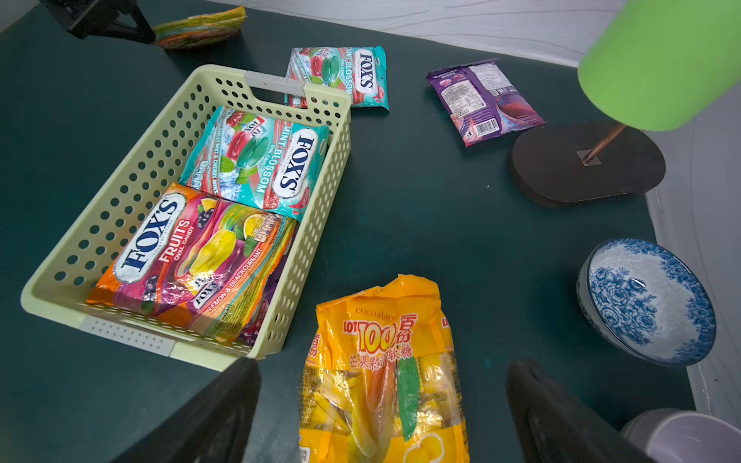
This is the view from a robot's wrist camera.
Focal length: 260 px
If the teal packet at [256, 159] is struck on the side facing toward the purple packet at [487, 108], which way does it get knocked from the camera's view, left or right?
left
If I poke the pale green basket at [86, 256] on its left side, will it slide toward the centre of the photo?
yes
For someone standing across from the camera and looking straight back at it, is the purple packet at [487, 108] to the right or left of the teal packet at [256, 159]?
left
